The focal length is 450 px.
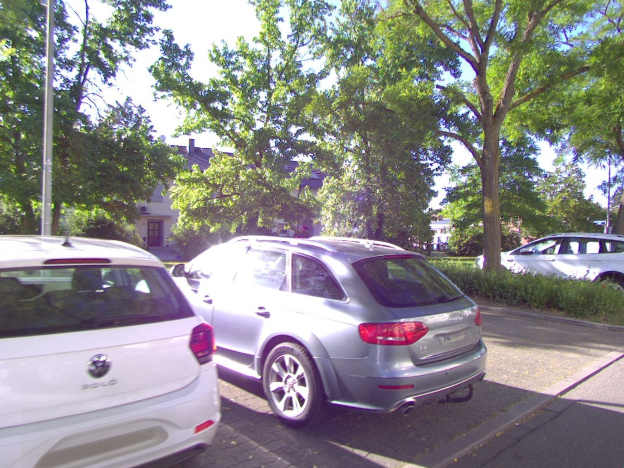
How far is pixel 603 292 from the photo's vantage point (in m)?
9.03

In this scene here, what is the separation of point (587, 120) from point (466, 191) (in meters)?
16.8

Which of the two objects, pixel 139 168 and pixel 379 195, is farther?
pixel 379 195

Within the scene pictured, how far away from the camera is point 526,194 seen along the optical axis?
3271 centimetres

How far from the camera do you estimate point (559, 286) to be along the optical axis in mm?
9561

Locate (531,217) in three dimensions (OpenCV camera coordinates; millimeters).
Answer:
(15468, -1117, 33153)

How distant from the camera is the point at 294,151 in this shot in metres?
17.1

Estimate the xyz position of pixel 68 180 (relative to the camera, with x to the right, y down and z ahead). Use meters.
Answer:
(-7.97, -1.67, 14.21)

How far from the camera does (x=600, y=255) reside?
36.8 ft

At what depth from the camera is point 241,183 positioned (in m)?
20.8

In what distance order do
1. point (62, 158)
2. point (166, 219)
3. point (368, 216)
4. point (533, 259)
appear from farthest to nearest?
point (166, 219)
point (368, 216)
point (62, 158)
point (533, 259)

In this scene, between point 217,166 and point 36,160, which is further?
point 217,166

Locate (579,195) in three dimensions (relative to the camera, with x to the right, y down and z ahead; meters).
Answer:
(29.46, -4.09, 52.24)

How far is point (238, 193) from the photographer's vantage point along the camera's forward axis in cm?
2063

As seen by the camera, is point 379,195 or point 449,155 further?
point 449,155

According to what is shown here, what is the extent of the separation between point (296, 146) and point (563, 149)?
18.9 meters

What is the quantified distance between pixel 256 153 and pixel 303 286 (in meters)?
16.2

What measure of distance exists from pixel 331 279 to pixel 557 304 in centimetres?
765

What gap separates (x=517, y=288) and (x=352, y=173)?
19.5 m

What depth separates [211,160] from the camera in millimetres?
17807

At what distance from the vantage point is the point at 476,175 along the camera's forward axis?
1346 inches

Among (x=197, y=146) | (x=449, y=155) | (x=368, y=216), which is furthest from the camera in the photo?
(x=197, y=146)

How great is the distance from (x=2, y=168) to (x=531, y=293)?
14302 mm
